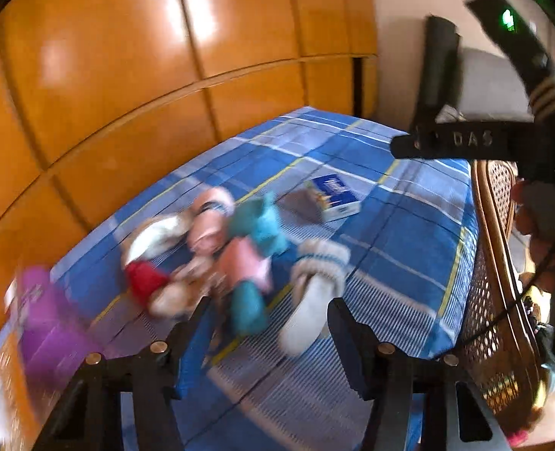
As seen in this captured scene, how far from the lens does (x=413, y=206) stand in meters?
0.30

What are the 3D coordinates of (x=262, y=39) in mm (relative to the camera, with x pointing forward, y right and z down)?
(484, -37, -506)

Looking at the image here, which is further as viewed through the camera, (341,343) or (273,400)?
(273,400)

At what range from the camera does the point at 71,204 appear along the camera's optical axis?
32.7cm

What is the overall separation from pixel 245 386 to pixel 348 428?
9.7 centimetres

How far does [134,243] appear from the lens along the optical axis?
10.29 inches

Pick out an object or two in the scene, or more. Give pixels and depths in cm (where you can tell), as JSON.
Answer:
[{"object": "white striped sock", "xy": [314, 289], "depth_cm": 18.6}, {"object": "blue tissue box", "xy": [335, 195], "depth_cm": 29.9}, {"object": "blue plaid bed", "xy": [406, 217], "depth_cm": 28.3}, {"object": "purple box", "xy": [44, 316]}, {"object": "teal plush toy", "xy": [261, 224], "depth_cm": 23.4}]

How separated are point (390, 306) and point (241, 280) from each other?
147 millimetres

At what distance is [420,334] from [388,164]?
12.26 inches

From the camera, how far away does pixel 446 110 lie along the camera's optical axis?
2.195 feet

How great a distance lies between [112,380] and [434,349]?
24.2 centimetres

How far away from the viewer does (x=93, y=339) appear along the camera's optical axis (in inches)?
7.85

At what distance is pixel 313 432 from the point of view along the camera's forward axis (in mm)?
131

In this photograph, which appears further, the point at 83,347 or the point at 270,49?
the point at 270,49

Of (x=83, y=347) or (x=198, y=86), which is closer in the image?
(x=83, y=347)

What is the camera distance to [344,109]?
0.92 meters

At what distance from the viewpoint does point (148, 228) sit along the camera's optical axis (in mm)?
274

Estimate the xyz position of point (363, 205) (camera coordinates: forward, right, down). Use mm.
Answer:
(313, 121, -28)
